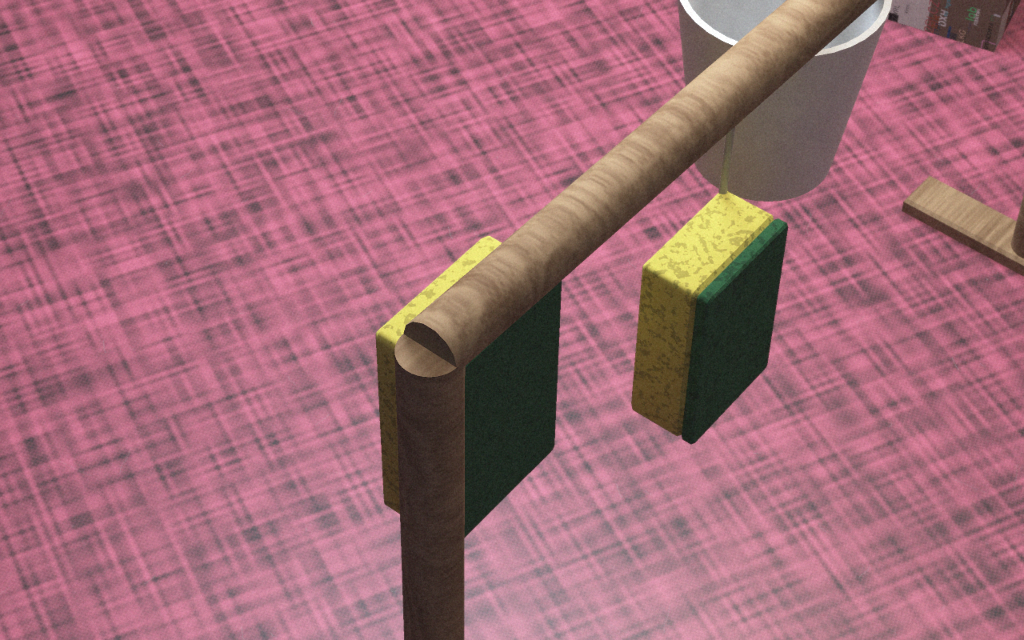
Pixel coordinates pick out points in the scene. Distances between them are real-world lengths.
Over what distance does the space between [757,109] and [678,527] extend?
1.109 ft

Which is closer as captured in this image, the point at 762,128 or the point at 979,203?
the point at 762,128

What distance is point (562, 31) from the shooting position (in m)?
1.45

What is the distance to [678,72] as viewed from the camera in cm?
142.6

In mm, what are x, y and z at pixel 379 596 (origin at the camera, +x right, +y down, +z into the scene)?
(-69, 144, 1140)

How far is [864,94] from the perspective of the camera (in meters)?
1.42

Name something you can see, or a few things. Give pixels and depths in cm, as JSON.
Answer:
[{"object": "sponge", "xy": [707, 315], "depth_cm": 84.7}]

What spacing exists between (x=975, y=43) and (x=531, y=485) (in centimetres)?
47.5

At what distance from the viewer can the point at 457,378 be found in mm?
744

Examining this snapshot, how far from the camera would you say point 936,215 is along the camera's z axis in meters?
1.32

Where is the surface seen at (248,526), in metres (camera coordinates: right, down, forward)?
(-0.141, 0.110, 1.170)

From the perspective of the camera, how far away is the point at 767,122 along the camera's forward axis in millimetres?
906

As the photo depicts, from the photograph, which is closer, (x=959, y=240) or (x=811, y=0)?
(x=811, y=0)

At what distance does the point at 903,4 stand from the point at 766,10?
1.711 ft

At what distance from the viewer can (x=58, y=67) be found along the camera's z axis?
1.42 metres

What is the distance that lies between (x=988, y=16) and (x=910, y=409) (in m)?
0.33

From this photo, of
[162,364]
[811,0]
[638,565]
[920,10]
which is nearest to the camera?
[811,0]

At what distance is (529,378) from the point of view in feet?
2.68
